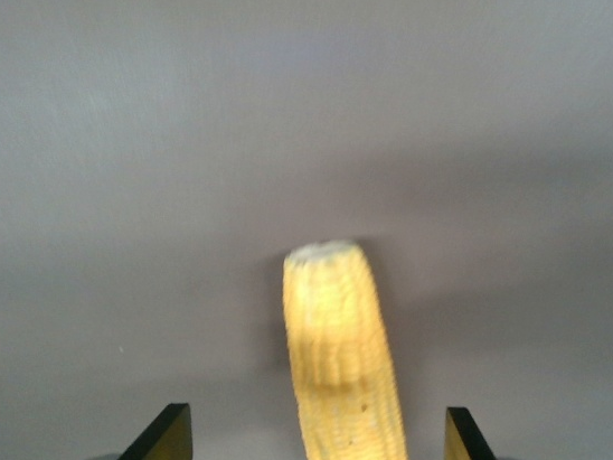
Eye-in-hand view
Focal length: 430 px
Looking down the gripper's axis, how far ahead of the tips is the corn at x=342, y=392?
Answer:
28 mm or so.
